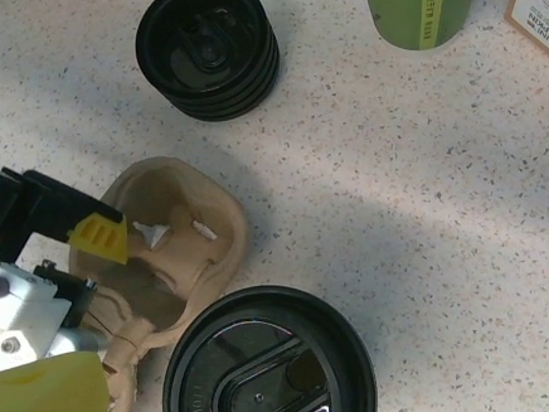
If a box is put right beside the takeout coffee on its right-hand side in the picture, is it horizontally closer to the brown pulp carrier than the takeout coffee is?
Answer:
no
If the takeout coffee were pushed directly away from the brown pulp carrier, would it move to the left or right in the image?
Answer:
right
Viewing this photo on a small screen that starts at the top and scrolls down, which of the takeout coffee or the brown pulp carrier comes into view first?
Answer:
the brown pulp carrier
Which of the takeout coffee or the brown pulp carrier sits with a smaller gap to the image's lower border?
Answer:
the takeout coffee
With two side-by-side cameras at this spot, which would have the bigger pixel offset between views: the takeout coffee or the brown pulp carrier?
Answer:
the takeout coffee
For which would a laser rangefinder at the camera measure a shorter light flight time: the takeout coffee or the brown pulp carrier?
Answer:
the takeout coffee
